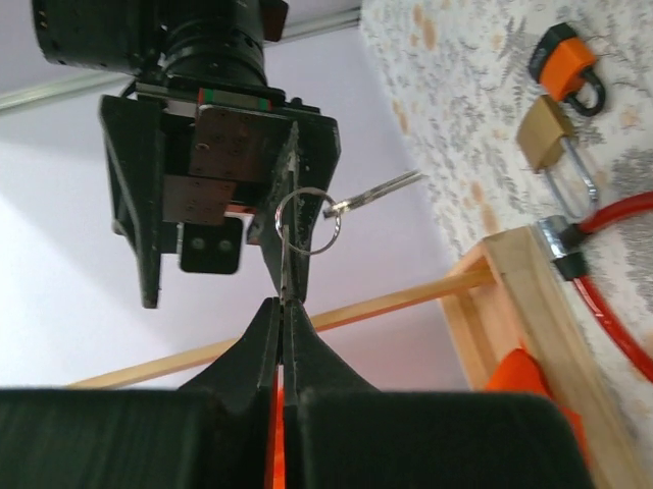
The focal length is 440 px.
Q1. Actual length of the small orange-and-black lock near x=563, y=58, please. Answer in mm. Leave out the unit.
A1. 71

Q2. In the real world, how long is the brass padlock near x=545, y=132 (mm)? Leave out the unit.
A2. 108

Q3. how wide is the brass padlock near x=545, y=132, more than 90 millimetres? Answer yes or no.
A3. no

